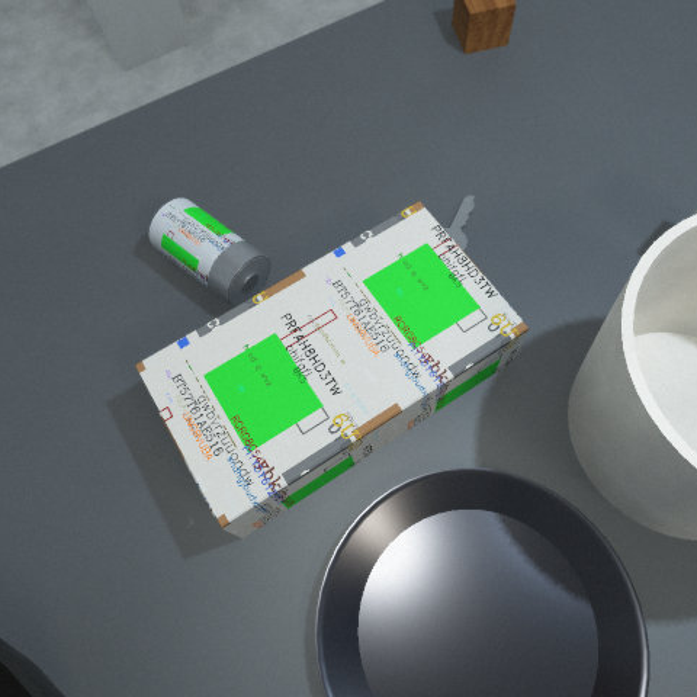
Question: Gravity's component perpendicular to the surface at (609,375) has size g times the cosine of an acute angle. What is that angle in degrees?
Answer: 87°

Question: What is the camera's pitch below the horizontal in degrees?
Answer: 67°

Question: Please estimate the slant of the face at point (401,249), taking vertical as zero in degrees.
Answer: 90°

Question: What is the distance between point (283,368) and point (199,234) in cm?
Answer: 9.5 cm

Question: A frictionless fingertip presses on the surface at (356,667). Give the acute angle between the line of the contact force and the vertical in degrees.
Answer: 23°

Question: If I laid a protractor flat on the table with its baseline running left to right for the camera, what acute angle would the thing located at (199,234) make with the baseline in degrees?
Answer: 40°

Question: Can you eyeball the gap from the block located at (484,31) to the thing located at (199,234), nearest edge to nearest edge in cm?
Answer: 20.4 cm

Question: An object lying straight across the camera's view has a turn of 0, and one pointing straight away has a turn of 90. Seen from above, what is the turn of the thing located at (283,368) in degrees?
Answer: 33°

